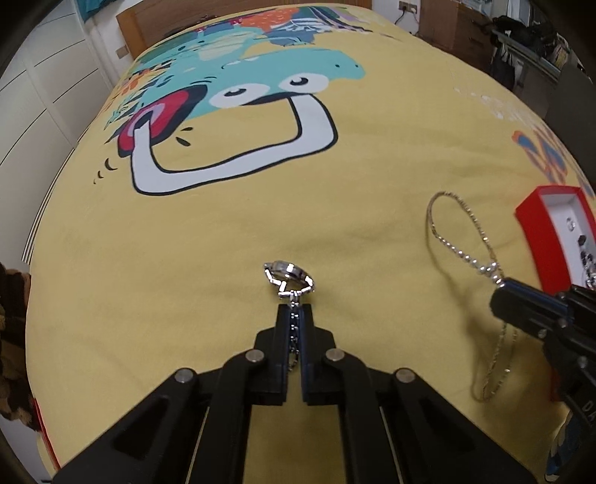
| bed position in the image | x=224, y=242 |
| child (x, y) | no child in view |
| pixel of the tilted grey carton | tilted grey carton not visible |
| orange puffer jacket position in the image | can't see any orange puffer jacket |
